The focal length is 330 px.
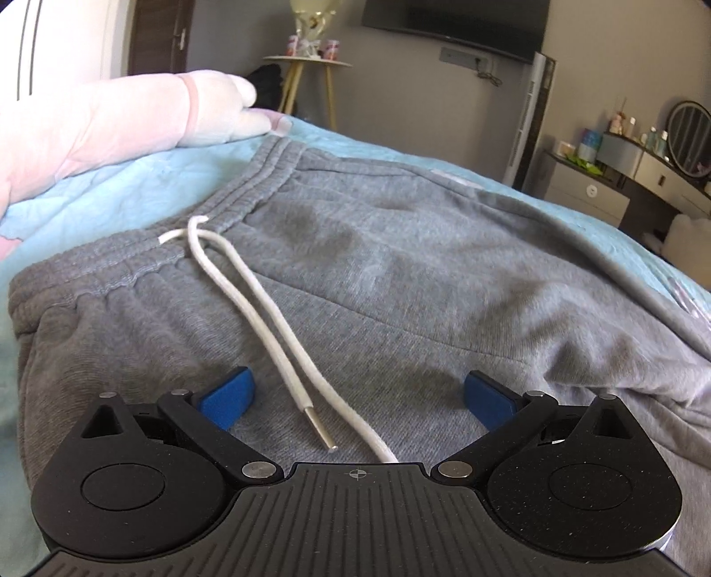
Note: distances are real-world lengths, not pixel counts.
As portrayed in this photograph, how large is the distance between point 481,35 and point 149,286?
1.815 m

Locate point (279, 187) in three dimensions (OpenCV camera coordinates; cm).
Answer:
(-7.0, -9.6, 28.5)

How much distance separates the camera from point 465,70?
1.403 metres

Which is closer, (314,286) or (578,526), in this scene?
(578,526)

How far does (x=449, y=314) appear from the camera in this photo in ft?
0.576

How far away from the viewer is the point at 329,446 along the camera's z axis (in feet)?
0.377

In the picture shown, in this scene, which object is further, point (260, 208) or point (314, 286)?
point (260, 208)

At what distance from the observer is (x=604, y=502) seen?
41mm

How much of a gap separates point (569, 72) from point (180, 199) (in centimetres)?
179.6

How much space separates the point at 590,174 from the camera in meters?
1.085

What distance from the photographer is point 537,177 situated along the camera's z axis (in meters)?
1.292

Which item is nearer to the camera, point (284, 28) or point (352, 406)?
point (352, 406)

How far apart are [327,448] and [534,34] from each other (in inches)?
73.57

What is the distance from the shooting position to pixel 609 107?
43.76 inches

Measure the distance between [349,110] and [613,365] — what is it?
1925 millimetres

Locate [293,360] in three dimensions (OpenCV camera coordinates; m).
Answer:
(-0.029, 0.031, 0.148)

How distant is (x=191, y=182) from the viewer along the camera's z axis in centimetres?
32.2
